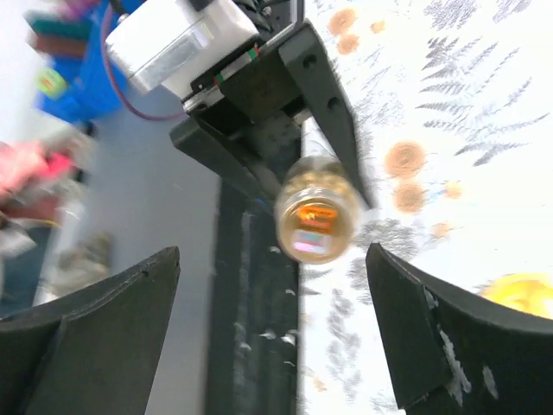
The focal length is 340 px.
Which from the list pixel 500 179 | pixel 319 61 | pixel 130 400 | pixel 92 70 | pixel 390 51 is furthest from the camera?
pixel 92 70

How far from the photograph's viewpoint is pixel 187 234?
18.78 inches

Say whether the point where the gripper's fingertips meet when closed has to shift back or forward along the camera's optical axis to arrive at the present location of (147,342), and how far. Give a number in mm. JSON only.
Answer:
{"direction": "back", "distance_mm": 37}

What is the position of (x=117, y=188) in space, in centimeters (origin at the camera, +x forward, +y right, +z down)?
(61.6, -29.1, -4.1)

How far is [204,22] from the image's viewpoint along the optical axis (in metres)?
0.14

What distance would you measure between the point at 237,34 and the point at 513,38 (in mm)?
278

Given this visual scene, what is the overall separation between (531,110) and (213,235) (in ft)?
1.18

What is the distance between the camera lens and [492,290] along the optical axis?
0.26m

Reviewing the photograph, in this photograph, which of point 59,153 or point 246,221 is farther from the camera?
point 59,153

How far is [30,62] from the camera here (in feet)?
3.61

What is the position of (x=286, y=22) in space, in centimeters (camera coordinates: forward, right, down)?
(48.1, 1.4, -27.0)

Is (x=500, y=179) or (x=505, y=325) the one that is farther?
(x=500, y=179)

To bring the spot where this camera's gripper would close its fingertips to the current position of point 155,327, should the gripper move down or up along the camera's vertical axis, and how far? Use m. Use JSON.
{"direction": "down", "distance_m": 0.022}

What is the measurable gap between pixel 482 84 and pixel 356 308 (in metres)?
0.24

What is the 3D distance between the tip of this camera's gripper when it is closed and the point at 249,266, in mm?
260

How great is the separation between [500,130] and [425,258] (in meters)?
0.13

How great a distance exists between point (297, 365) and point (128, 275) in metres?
0.28

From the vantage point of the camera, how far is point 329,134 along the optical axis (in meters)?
0.21

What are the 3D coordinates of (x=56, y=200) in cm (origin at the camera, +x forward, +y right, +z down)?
(76.3, -49.9, -2.5)

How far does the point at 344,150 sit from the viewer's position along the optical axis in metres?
0.21

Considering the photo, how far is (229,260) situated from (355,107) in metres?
0.23

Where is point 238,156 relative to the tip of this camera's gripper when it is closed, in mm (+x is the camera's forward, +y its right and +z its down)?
(78, -24, -55)

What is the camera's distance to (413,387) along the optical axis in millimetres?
100

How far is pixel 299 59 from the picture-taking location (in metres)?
0.17

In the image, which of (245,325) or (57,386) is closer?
(57,386)

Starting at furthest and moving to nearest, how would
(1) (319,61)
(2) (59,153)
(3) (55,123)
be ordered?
(3) (55,123) → (2) (59,153) → (1) (319,61)

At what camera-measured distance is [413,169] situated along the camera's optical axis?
0.33 metres
